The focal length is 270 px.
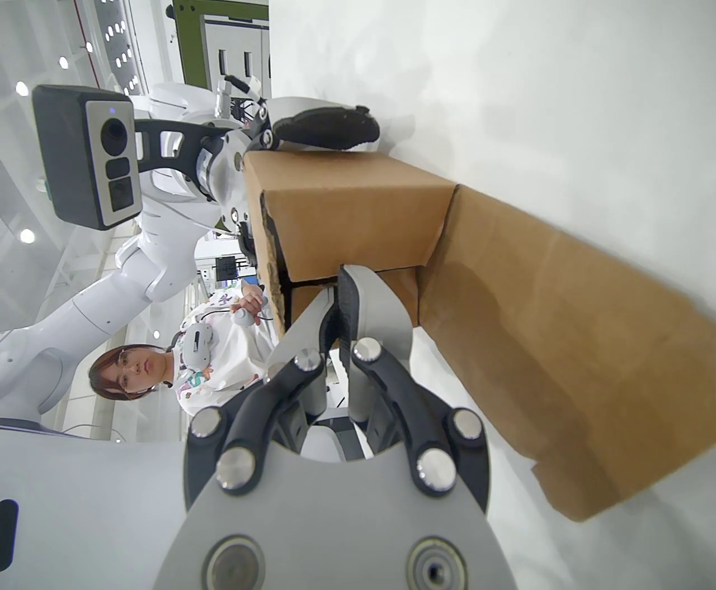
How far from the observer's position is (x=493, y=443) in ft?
0.37

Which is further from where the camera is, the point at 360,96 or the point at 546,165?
the point at 360,96

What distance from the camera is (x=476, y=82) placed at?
0.300ft

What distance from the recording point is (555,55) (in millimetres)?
67

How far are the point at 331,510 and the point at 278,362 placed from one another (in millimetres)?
46

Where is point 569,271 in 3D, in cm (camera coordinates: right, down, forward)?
(6.0, -0.1, 7.3)

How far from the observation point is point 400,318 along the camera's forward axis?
0.09 meters

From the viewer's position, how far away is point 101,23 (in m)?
3.91

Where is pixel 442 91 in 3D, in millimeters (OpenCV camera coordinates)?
(35, -76, 108)

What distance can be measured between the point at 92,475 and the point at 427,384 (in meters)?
0.45

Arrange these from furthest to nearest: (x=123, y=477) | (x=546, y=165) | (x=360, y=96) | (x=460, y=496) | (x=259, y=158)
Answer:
(x=123, y=477) → (x=360, y=96) → (x=259, y=158) → (x=546, y=165) → (x=460, y=496)

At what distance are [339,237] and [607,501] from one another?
0.12 metres

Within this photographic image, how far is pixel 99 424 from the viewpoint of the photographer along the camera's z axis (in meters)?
3.39

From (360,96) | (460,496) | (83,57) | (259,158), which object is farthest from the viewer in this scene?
(83,57)

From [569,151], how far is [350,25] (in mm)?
173

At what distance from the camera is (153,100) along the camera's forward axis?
0.772 feet

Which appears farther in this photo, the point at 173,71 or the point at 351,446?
the point at 173,71

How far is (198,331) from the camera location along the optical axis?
86.1 centimetres

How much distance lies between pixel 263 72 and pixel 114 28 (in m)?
5.63

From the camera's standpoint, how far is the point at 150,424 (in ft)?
13.01

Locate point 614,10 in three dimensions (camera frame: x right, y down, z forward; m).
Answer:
(0.059, -0.061, 0.052)

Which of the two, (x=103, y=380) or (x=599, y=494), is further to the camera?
(x=103, y=380)

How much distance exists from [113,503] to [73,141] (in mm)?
431
